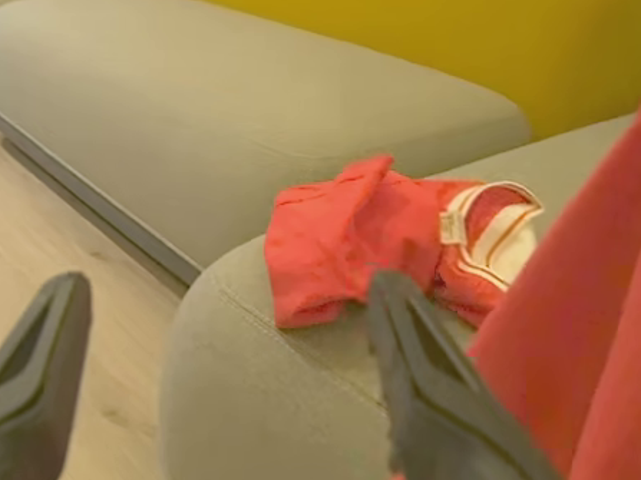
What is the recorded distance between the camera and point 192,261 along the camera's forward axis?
1.065 meters

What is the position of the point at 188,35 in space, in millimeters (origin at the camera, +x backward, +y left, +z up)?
(-1302, 254, 393)

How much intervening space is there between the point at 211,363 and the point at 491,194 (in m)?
0.266

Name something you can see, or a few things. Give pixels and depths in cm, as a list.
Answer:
- hanging garment [624, 288]: 17.5 cm

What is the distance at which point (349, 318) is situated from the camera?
54.5cm

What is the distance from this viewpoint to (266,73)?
3.644 ft

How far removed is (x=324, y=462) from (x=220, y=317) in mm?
156

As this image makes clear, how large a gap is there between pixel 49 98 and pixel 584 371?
133.3 cm

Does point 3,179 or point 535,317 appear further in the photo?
point 3,179

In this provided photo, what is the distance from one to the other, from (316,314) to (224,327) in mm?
98

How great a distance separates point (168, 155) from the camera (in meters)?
1.055

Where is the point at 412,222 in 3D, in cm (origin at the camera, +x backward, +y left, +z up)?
(-51.5, -6.4, 1.3)

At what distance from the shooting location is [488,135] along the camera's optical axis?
1.126 metres

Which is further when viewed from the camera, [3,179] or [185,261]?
[3,179]

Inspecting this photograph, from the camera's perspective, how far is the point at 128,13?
1446 mm

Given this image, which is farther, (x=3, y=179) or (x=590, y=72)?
(x=3, y=179)

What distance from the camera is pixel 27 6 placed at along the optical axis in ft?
4.830

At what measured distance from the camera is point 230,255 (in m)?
0.642
